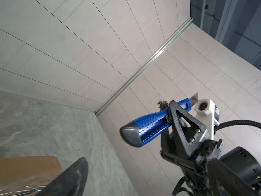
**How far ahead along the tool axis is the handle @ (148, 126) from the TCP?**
Close to 7.1 cm.

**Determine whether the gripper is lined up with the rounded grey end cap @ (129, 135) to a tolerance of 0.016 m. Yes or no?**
No

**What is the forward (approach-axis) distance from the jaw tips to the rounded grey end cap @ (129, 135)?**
I'd say 5.6 cm.

